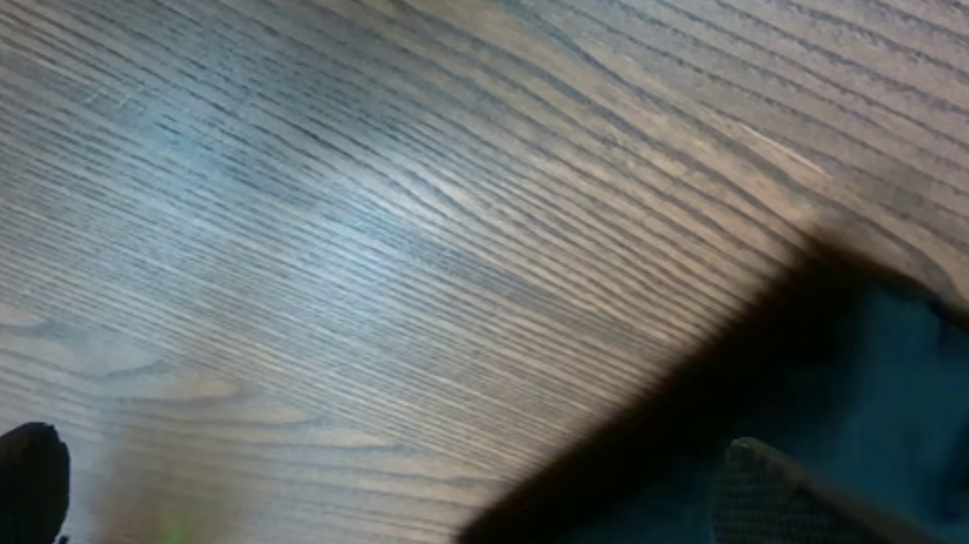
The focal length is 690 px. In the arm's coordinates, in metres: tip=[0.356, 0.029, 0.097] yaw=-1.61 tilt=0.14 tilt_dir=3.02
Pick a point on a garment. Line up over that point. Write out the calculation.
Garment: pixel (913, 408)
Where the gripper would land: (398, 127)
Offset right in the image ≈ 0.166 m
Offset up in the image ≈ -0.088 m
Image right, in the arm's axes = (cos(yaw), sin(yaw)) = (cos(-1.61), sin(-1.61)) = (-0.039, -0.999)
Image up, in the arm's axes = (-sin(yaw), cos(yaw)) = (0.999, -0.039)
Move = offset right × image right + offset up × image up = 0.166 × (-0.039, -0.999) + (-0.088) × (0.999, -0.039) = (-0.094, -0.162) m
Goal = tip + move = (0.356, 0.029) + (-0.094, -0.162) = (0.262, -0.133) m
Distance to move = √((-0.094)² + (-0.162)²) = 0.187 m
Lined up already (within 0.02 m)? 0.187 ≥ 0.02, so no
